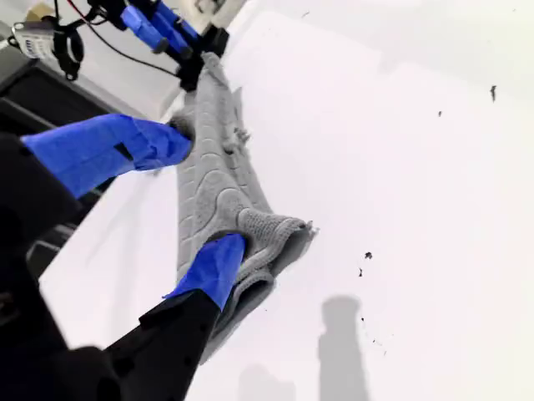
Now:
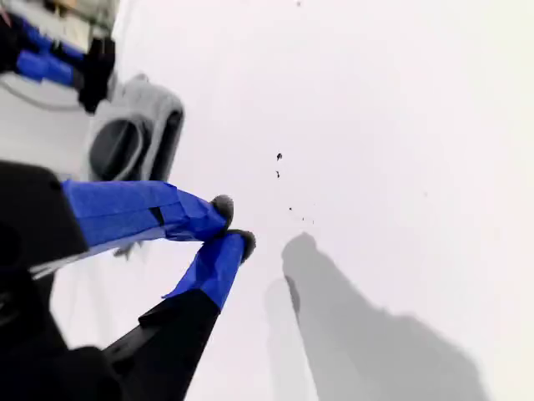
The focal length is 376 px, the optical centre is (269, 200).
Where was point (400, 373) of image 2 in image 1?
out of view
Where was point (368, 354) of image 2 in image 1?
out of view
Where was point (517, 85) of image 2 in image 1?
out of view
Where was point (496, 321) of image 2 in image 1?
out of view
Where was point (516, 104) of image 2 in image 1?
out of view
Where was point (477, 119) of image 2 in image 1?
out of view
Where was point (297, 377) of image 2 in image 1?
out of view
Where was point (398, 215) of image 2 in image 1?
out of view
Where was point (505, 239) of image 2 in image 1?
out of view
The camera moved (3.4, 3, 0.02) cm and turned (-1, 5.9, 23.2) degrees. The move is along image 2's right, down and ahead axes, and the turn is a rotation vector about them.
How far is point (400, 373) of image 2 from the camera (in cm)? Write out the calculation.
Same point in image 1: out of view, so can't triangulate
Depth ≈ 11.2 cm
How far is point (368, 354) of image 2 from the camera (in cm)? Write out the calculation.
Same point in image 1: out of view, so can't triangulate
Depth ≈ 12.2 cm
